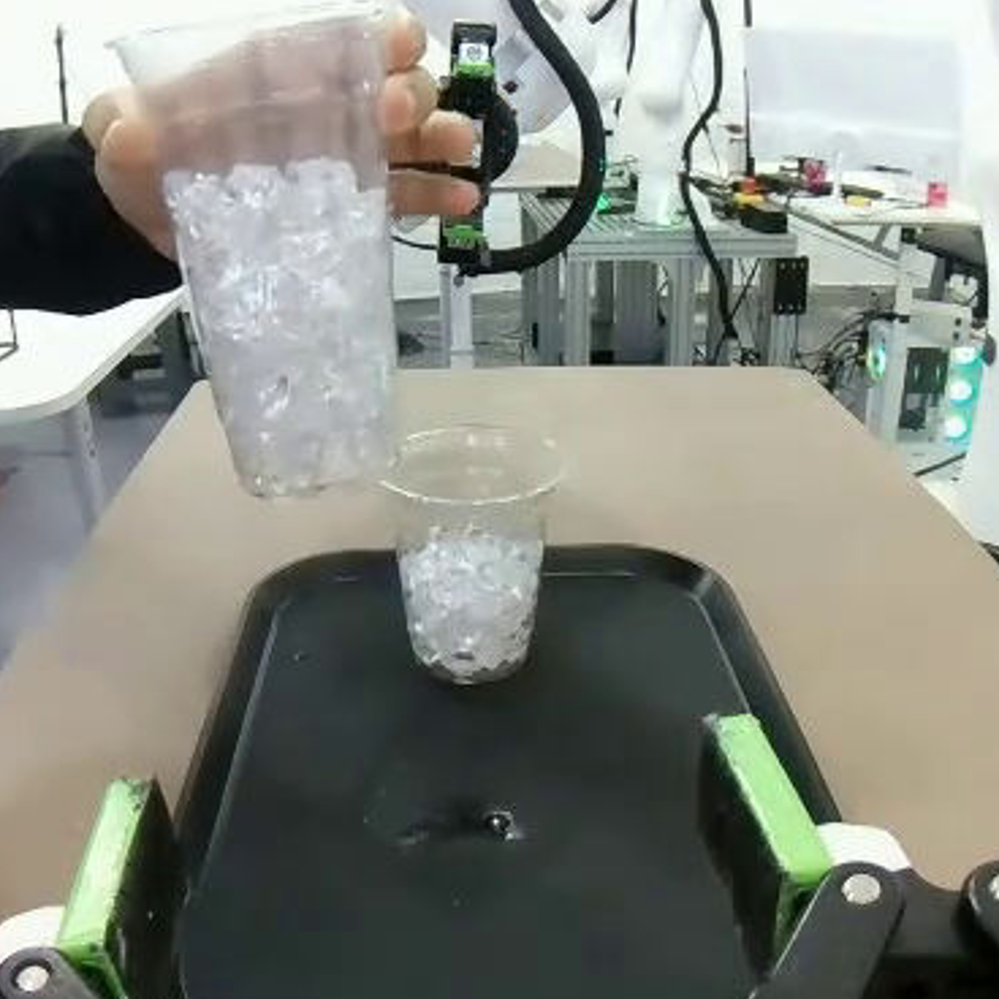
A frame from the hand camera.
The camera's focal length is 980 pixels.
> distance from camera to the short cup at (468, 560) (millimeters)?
433 mm
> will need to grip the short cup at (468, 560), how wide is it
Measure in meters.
0.066 m
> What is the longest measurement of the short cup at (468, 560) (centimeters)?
12.6 cm
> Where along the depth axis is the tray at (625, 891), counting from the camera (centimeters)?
34.6 cm
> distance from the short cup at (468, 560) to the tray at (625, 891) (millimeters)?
159 mm
